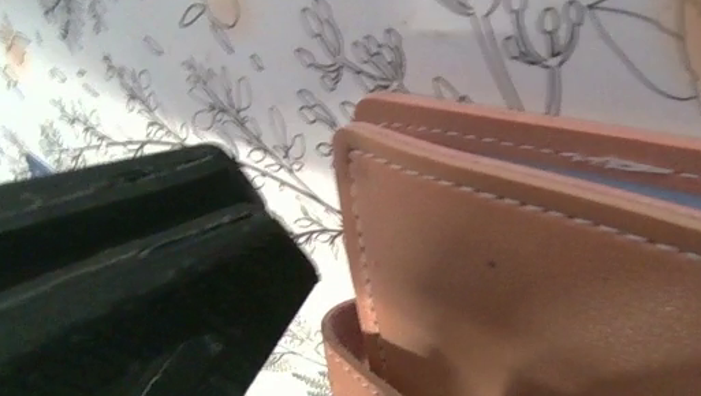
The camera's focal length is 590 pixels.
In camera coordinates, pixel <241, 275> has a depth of 2.8 in.
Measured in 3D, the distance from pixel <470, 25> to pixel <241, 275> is 1.7 in.
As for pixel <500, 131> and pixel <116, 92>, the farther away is pixel <116, 92>.
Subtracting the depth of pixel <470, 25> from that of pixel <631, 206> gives -0.9 in.
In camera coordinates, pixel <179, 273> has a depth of 2.6 in.
